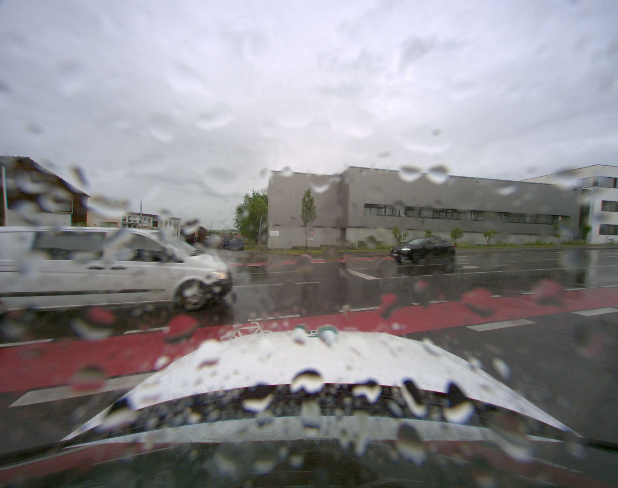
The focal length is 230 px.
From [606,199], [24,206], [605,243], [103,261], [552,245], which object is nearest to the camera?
[103,261]

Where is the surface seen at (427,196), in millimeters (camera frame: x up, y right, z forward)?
(5987, 15195, 30753)

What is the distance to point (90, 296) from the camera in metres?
4.54

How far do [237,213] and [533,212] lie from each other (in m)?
72.0

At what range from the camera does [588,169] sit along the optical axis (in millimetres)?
37455

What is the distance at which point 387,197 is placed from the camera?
2980cm

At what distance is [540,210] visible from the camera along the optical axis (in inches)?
1331

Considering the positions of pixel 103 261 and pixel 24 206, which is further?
pixel 24 206

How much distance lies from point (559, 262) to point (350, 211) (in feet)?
61.6

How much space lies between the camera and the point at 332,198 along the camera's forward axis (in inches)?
1327

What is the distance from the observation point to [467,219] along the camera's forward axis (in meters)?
32.2

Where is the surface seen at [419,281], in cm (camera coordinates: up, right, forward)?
(-142, 397, 864)

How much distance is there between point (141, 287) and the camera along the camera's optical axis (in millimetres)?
4804

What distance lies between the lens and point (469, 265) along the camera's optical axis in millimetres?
12884

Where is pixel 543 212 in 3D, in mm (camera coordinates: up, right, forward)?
(4366, 33919, 34017)

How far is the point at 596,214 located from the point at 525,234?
1443cm

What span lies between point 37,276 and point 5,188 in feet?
85.5

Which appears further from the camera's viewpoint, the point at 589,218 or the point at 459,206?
the point at 589,218

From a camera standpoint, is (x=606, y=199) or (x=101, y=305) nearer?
(x=101, y=305)

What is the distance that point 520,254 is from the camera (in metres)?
18.6

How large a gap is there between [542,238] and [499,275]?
3169 cm

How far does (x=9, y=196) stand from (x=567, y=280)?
123ft

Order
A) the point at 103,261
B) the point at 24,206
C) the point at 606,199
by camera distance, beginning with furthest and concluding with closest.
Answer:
the point at 606,199 → the point at 24,206 → the point at 103,261
